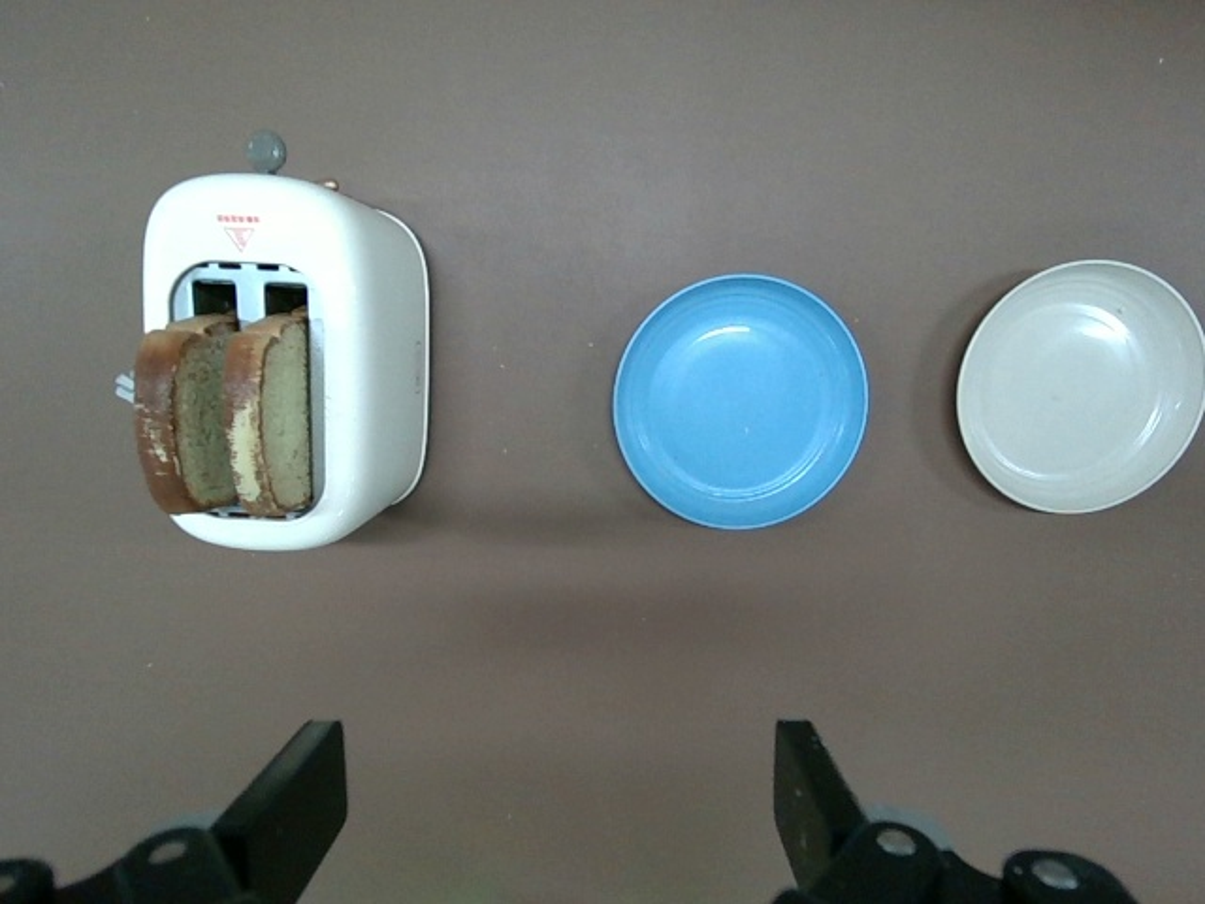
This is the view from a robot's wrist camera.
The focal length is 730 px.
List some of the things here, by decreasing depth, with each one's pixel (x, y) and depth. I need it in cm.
- blue plate: [740, 402]; 58.4 cm
- white plate: [1083, 387]; 58.1 cm
- white toaster: [255, 245]; 41.2 cm
- bread slice: [266, 371]; 36.7 cm
- bread slice: [177, 400]; 36.6 cm

